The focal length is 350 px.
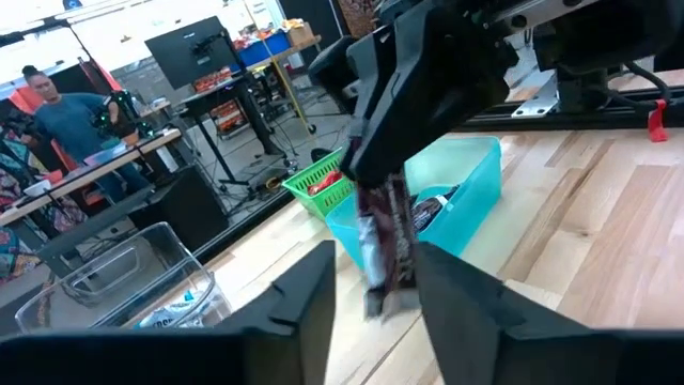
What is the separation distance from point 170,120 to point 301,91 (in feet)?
6.302

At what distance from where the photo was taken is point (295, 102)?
4.090 m

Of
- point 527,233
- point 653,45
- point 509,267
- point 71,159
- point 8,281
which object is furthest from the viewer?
point 8,281

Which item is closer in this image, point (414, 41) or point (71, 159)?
point (414, 41)

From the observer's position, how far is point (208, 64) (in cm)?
304.7

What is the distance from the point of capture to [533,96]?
53.8 cm

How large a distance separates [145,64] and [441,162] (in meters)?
3.756

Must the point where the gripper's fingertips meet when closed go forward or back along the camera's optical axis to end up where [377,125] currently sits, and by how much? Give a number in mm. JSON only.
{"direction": "forward", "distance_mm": 41}

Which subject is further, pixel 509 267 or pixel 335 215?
pixel 335 215

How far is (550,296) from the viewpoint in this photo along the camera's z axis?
0.866 ft

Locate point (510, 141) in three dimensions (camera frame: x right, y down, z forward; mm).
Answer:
(238, -78, 496)

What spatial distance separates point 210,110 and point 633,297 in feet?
11.498

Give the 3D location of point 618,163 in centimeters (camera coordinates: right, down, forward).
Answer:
(29.2, -3.5, 36.7)

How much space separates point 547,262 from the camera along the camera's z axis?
11.52 inches

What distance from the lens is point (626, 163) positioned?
1.186 ft

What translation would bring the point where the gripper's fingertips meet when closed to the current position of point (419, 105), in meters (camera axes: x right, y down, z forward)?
(0.023, -0.060, 0.047)

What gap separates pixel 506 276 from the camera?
297 mm

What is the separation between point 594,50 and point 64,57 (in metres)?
4.324

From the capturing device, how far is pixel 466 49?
0.148 metres

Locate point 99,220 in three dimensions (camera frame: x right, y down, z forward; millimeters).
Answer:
(-1888, 194, 2640)

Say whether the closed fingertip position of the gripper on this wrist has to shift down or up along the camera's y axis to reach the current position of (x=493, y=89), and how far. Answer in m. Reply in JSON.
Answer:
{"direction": "up", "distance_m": 0.068}

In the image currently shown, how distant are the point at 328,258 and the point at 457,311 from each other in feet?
0.111

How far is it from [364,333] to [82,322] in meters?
0.393

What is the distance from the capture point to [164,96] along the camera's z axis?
11.085 ft

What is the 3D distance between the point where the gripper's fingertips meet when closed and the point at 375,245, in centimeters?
4.0

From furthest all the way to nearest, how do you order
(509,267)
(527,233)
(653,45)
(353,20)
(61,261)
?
1. (353,20)
2. (61,261)
3. (527,233)
4. (509,267)
5. (653,45)
